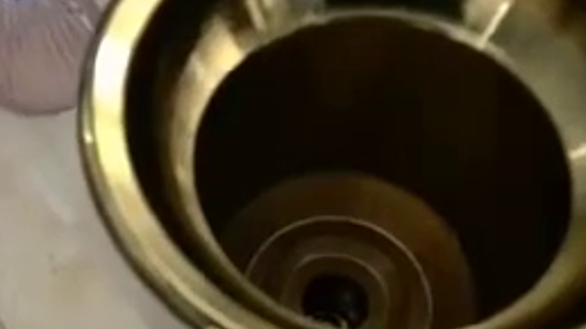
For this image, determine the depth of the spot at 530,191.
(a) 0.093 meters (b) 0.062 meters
a
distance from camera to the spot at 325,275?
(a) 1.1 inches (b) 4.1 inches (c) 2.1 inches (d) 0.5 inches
b
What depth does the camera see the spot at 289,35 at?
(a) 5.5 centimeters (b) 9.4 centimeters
b
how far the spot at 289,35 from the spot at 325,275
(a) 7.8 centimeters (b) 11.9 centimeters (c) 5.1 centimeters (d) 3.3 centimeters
d
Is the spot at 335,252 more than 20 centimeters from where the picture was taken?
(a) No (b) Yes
a
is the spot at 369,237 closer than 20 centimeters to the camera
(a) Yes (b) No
a
